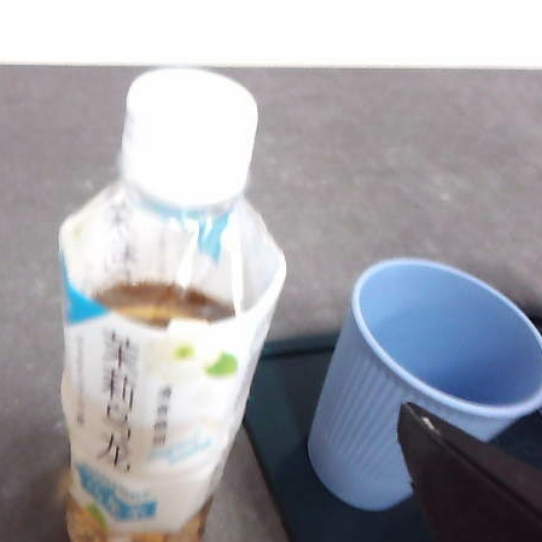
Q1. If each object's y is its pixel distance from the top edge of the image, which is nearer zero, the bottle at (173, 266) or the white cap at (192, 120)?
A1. the white cap

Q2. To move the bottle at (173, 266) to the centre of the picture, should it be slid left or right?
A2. right

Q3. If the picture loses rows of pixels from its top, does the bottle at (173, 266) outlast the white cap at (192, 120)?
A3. yes

